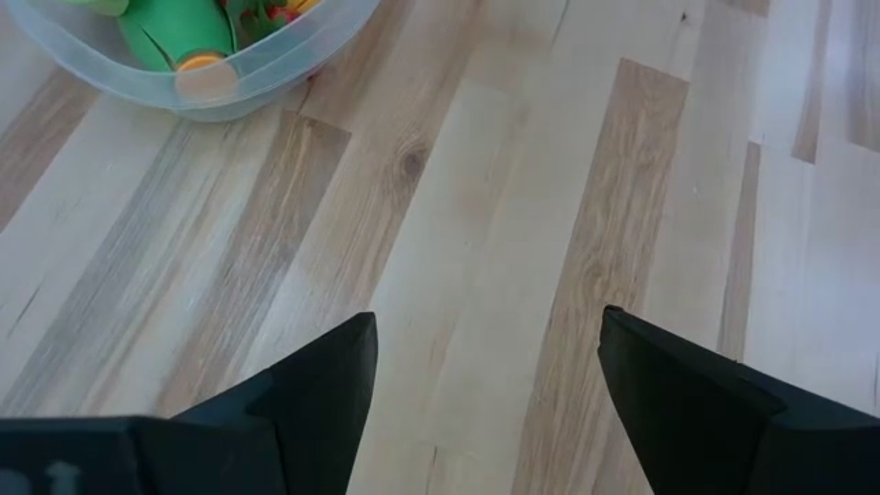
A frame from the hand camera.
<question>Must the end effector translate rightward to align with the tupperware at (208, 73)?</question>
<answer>nope</answer>
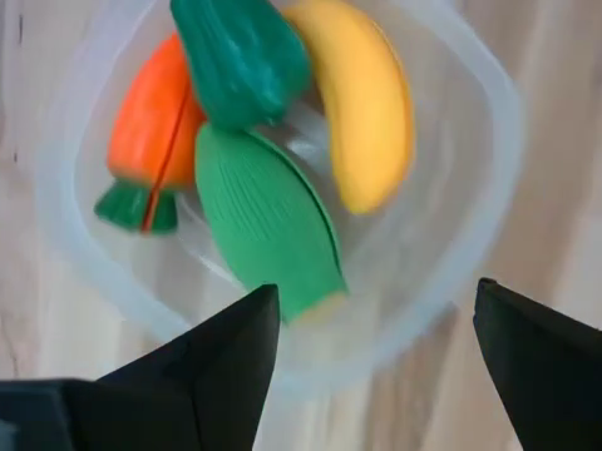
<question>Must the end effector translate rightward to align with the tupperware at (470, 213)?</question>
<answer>yep</answer>
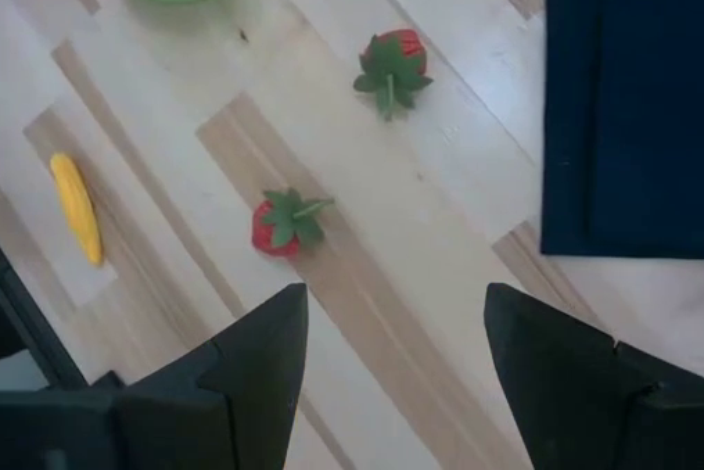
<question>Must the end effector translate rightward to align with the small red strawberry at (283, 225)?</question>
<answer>nope</answer>
